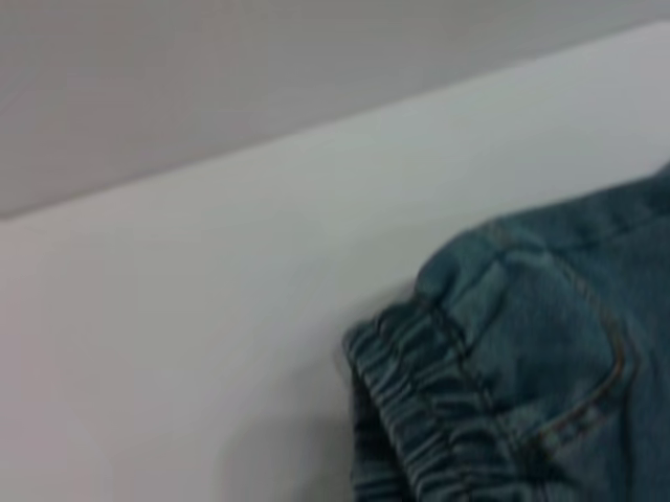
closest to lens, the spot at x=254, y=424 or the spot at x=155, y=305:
the spot at x=254, y=424
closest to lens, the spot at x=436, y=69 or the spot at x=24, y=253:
the spot at x=24, y=253
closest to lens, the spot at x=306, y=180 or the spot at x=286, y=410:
the spot at x=286, y=410
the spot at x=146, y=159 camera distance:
16.3 in
